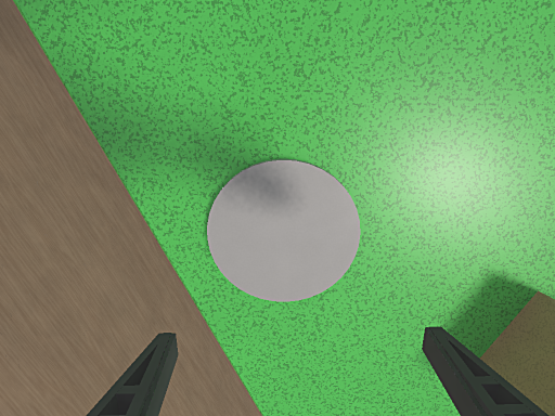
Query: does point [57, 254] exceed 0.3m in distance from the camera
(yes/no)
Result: yes
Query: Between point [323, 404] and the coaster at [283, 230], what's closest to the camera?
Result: coaster at [283, 230]
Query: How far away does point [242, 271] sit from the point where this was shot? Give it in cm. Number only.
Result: 21.5
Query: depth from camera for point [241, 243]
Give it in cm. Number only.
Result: 21.0
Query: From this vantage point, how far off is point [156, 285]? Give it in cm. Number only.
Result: 81.3
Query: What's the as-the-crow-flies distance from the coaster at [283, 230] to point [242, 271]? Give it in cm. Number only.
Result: 3.6
